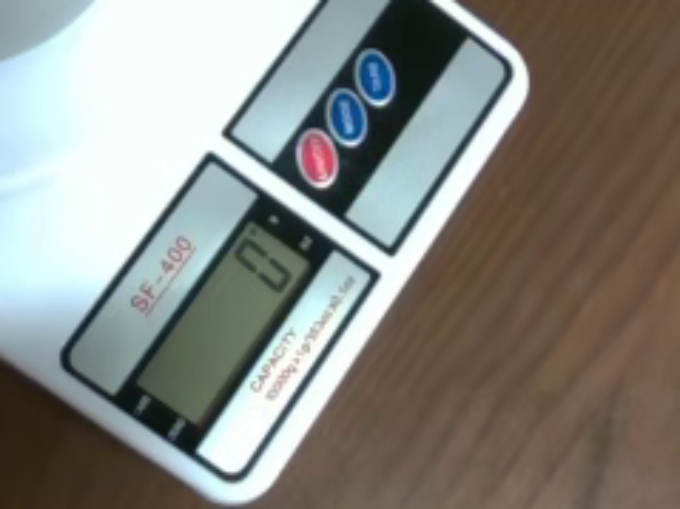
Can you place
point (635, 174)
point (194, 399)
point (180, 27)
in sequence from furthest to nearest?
point (635, 174), point (180, 27), point (194, 399)

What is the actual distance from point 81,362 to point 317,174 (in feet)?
0.26

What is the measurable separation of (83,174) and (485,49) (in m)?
0.12

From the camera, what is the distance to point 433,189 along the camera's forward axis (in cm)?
25.8

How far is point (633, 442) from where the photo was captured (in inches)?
10.23

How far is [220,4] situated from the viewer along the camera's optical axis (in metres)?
0.26

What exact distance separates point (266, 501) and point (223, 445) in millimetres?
25

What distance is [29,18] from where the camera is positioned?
20.6 centimetres

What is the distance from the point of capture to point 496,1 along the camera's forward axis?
0.29 metres

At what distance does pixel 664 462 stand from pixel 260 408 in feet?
0.38

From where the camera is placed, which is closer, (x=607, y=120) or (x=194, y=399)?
(x=194, y=399)

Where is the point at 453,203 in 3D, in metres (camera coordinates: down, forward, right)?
(-0.013, 0.259, 0.031)

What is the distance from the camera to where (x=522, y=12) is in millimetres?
295

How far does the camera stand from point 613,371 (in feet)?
0.87

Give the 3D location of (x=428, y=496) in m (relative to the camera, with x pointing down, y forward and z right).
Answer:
(0.066, 0.248, 0.024)

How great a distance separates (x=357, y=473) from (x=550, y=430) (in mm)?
56

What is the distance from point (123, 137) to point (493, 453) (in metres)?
0.13

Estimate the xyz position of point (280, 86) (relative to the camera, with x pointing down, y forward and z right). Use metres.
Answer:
(-0.044, 0.254, -0.016)

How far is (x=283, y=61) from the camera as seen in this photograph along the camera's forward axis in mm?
256

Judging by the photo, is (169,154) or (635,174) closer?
(169,154)

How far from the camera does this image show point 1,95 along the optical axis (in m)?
0.22

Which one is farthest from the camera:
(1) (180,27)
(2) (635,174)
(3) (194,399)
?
(2) (635,174)
